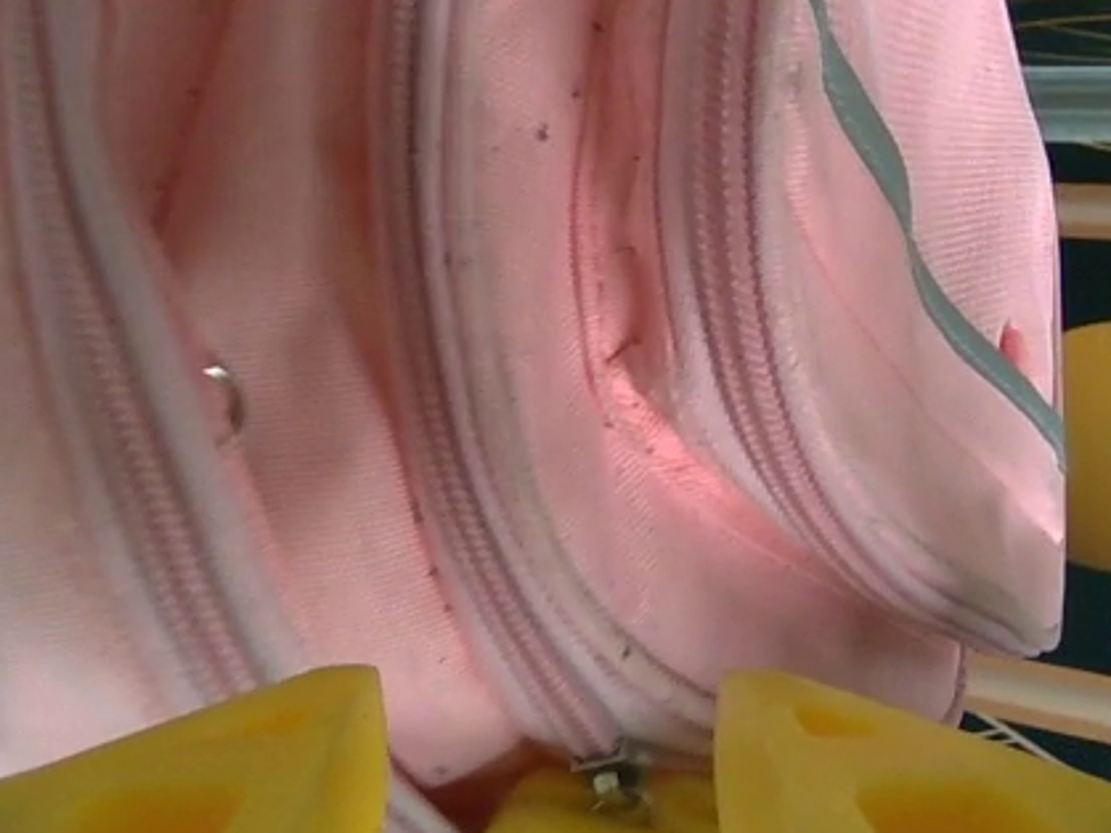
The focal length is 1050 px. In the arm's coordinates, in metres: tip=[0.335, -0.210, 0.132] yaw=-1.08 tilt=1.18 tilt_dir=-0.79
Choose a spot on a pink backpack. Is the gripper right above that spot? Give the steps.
Pink backpack: pixel (467, 253)
Going straight down, the gripper lands at: (59, 595)
Offset right in the image ≈ 0.026 m
Offset up in the image ≈ 0.037 m
Image right, in the arm's axes = (cos(yaw), sin(yaw)) = (cos(-1.08), sin(-1.08)) = (0.471, -0.882)
Image up, in the arm's axes = (-sin(yaw), cos(yaw)) = (0.882, 0.471)
Move = offset right × image right + offset up × image up = 0.026 × (0.471, -0.882) + 0.037 × (0.882, 0.471) = (0.045, -0.006) m
Goal = tip + move = (0.335, -0.210) + (0.045, -0.006) = (0.380, -0.216) m
Distance to move = √(0.045² + (-0.006)²) = 0.045 m
Lined up (within 0.02 m)? 0.045 ≥ 0.02, so no
